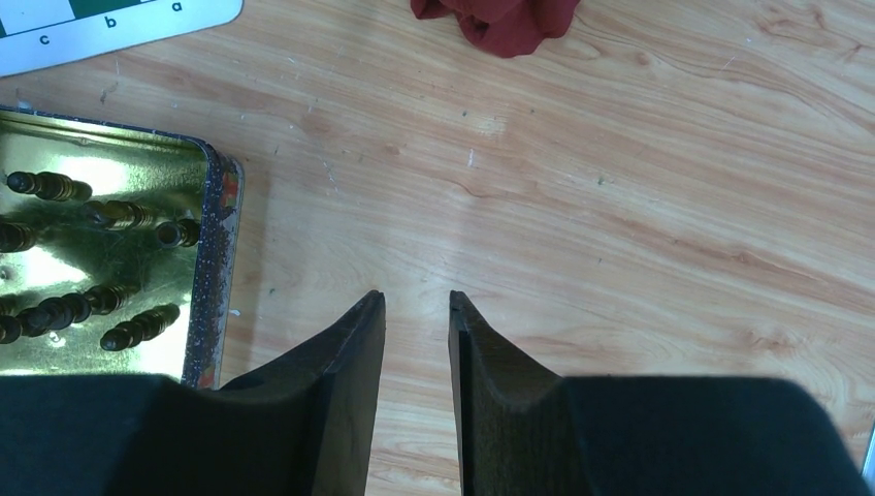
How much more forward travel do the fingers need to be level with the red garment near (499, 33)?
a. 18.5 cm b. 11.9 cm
a. 18.5 cm
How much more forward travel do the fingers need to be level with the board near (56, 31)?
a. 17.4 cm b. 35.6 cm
a. 17.4 cm
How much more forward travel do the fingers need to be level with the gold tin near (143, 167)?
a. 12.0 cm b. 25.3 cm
a. 12.0 cm
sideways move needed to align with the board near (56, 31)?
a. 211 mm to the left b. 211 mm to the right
a. 211 mm to the left
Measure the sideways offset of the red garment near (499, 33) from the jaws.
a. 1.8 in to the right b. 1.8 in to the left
a. 1.8 in to the right
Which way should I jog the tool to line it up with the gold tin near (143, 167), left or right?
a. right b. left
b. left
